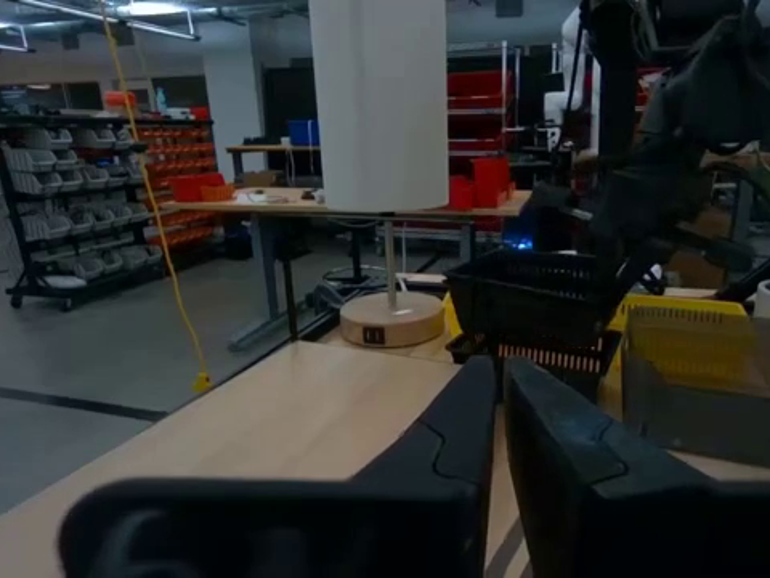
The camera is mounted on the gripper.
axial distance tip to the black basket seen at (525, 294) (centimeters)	35.1
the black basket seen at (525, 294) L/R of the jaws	right
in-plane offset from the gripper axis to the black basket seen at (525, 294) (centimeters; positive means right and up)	4.9, -10.8
